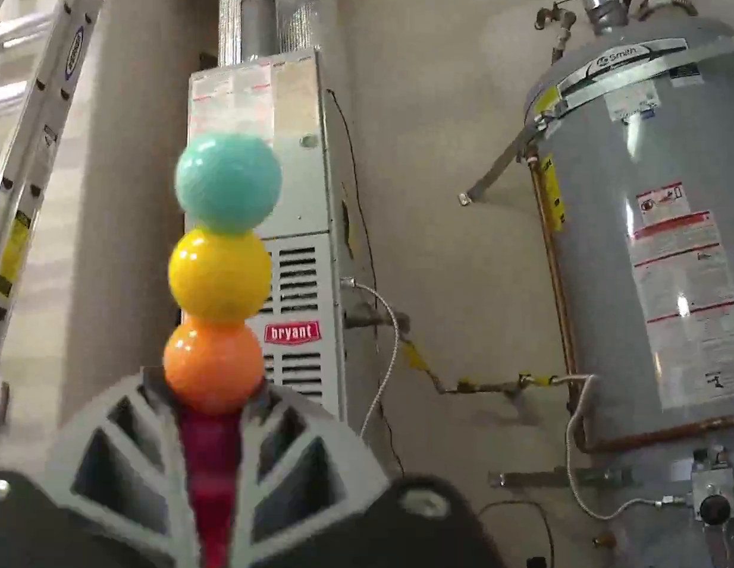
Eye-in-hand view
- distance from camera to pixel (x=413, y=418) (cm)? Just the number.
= 185.4
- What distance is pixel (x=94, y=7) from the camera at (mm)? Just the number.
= 1488
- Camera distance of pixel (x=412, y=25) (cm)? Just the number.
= 228.6
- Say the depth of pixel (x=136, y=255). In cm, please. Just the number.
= 161.0
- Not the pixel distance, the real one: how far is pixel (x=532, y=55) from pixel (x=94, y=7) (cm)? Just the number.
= 155.7
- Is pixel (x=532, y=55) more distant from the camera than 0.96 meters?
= Yes.
